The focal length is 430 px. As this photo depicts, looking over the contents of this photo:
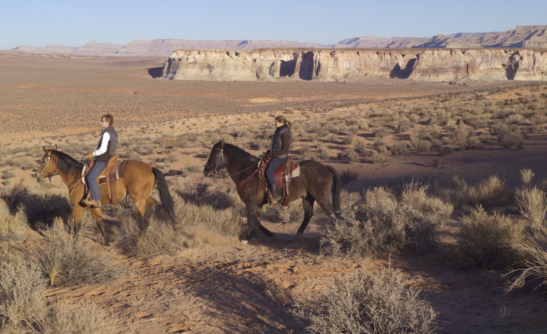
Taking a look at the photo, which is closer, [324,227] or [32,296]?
[32,296]

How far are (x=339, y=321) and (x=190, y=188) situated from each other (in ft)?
31.5

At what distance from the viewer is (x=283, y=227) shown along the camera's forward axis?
9.62m

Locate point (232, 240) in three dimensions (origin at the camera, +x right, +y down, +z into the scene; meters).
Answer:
(-0.77, 1.37, 8.12)

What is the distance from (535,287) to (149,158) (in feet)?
65.5

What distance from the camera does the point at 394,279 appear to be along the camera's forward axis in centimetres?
425

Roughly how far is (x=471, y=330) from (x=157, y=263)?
4.61 metres

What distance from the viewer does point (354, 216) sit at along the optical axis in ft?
22.4

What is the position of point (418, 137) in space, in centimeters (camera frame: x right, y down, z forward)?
(748, -153, 2230)

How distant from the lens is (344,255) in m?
6.70

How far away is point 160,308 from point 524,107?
97.3 ft

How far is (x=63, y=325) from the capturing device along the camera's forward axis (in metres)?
4.05

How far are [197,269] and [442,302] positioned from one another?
3.48m

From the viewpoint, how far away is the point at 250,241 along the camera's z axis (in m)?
8.10

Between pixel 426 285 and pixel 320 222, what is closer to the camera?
pixel 426 285

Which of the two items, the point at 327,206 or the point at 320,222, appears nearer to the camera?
the point at 327,206

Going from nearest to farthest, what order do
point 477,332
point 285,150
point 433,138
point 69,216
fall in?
point 477,332
point 285,150
point 69,216
point 433,138

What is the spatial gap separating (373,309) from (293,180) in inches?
164

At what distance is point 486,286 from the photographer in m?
5.42

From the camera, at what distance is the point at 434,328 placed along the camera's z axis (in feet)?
12.7

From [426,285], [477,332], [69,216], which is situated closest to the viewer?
[477,332]

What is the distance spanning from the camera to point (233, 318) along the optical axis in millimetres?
4883

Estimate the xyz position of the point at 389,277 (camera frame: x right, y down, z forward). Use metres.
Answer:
(1.34, 1.28, 5.04)
